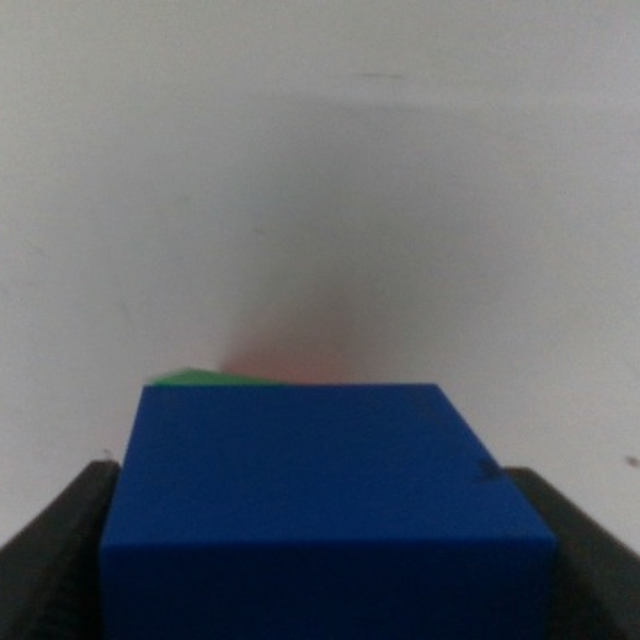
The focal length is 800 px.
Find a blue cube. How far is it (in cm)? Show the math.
Position in the image: (324, 518)
Edge pixels: (111, 512), (534, 512)
Span in pixels = 534 - 111 = 423 px
Real span ≈ 5.4 cm
Depth = focal length * real span / span in pixels = 800 * 5.4 / 423 = 10.2 cm
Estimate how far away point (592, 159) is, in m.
0.282
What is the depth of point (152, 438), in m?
0.133
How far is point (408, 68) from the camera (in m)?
0.287
